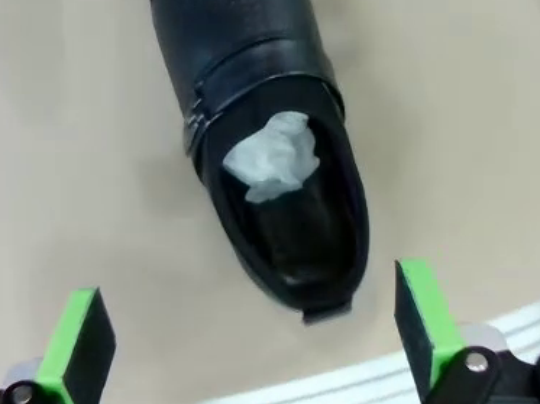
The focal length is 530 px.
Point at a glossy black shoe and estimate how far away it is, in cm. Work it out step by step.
Position in the image: (235, 26)
Edge pixels: (179, 100), (324, 56)
Span in the image = sqrt((324 - 179)**2 + (100 - 56)**2) = 152 px
True span ~ 7.8 cm
Depth = focal length * true span / span in the image = 530 * 7.8 / 152 = 27.2 cm
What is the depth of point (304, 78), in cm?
23.3
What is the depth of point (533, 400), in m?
0.082
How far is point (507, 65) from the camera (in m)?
0.319
